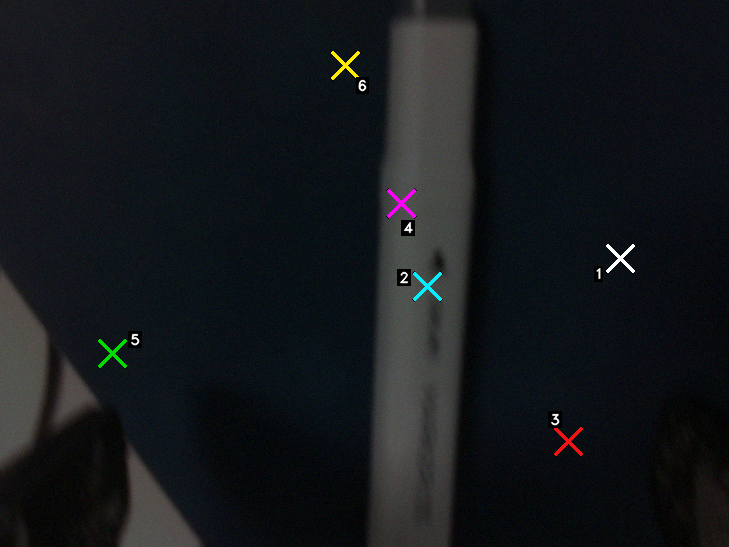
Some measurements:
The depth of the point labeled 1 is 13.7 cm.
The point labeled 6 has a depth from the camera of 12.8 cm.
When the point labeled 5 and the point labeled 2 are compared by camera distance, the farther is the point labeled 5.
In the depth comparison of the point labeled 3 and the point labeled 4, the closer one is the point labeled 4.
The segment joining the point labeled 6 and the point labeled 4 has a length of 2.9 cm.
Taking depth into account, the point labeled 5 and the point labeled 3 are 9.8 cm apart.
